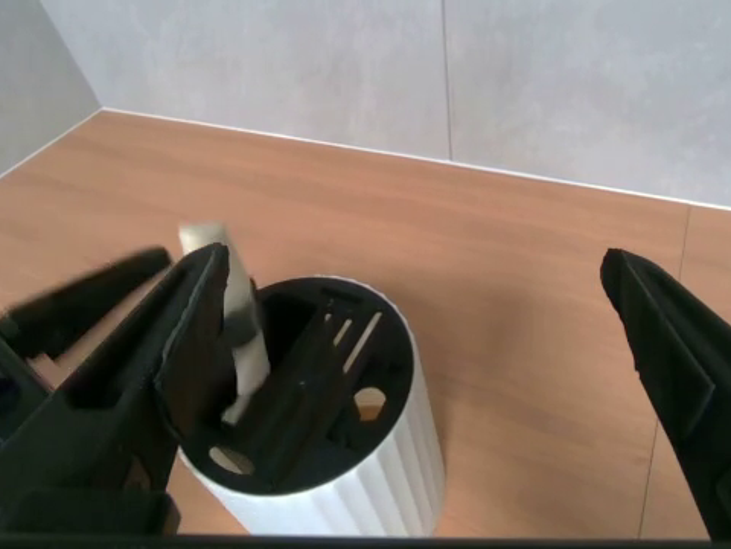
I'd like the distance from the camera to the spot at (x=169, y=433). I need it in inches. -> 3.5 in
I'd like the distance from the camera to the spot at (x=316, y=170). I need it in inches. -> 31.5 in
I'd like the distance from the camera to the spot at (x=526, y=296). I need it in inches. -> 22.1 in
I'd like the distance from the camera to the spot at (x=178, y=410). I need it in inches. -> 3.5 in
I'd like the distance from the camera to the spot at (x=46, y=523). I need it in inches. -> 2.3 in
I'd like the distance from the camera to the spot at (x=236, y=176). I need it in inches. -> 33.0 in
